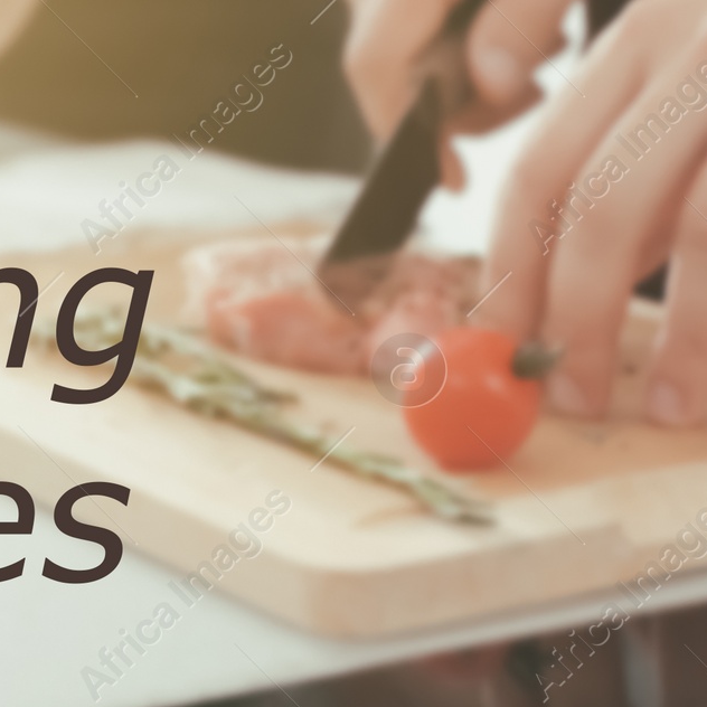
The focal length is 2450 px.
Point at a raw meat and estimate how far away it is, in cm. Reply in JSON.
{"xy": [308, 316], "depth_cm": 73.4}
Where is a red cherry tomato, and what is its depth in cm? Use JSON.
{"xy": [477, 404], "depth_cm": 65.1}
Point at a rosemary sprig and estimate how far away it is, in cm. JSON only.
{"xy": [263, 409], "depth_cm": 68.0}
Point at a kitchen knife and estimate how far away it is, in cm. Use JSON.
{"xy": [406, 166], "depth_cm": 78.1}
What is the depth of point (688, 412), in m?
0.697
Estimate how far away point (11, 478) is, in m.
0.660
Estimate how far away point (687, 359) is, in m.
0.696
